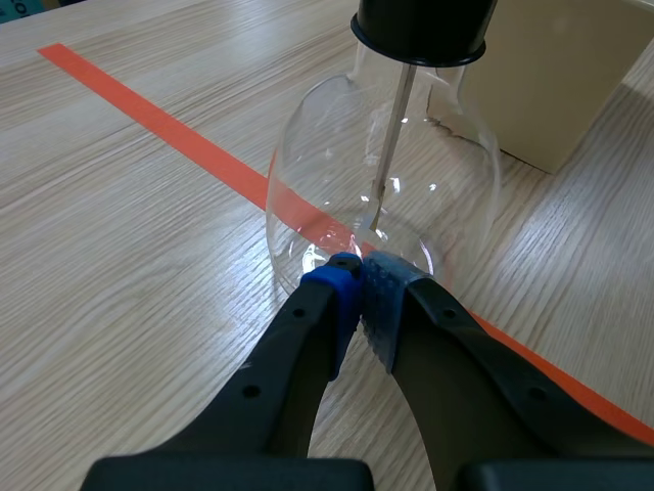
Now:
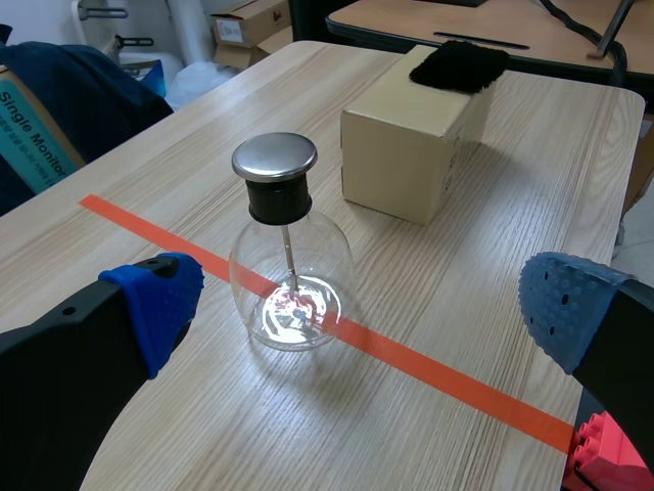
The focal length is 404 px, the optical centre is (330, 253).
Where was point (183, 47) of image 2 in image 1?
out of view
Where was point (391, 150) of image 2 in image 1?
[550, 34]
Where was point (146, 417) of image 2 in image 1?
[74, 405]
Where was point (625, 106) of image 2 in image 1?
out of view
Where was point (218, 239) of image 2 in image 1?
[237, 136]
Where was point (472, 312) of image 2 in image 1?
[640, 316]
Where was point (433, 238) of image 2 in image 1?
[565, 193]
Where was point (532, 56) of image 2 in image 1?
out of view
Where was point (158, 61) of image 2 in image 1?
out of view
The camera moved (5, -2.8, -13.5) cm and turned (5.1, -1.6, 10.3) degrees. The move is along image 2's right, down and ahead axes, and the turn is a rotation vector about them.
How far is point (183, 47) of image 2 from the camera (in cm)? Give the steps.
In image 1: out of view, so can't triangulate
Depth by eye ≈ 230.4 cm
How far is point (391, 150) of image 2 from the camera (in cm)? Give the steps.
In image 1: (550, 34)
Lens distortion: small
With the camera's turn undone = (550, 34) rotated by (-5.1, 1.6, -10.3) degrees = (516, 41)
Parallax in x = 516 - 391 = 125 px
Pixels from centre = 516 - 330 = 186 px
Depth = (focal length × move right - pixels from centre × move ahead) / parallax = (404 × 5 - 186 × (-13.5)) / 125 = (2020 - (-2511)) / 125 = 4531 / 125 = 36.2 cm
